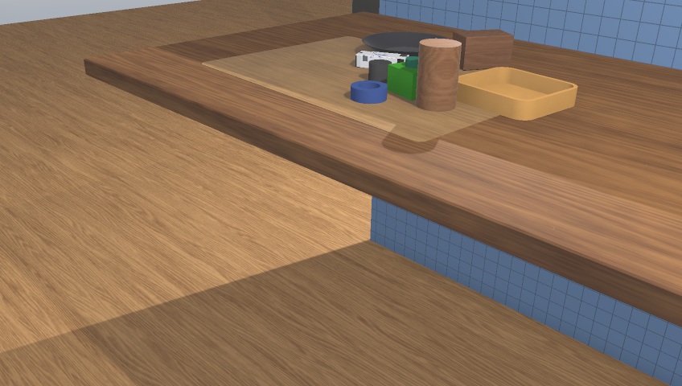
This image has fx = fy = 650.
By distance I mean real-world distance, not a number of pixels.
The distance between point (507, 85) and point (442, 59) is 0.19 metres.
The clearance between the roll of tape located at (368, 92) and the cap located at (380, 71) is 0.05 metres.
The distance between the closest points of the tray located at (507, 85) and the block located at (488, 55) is 0.08 metres.
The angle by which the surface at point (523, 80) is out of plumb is 0 deg.
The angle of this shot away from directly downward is 65 deg.
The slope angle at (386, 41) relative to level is 32 deg.
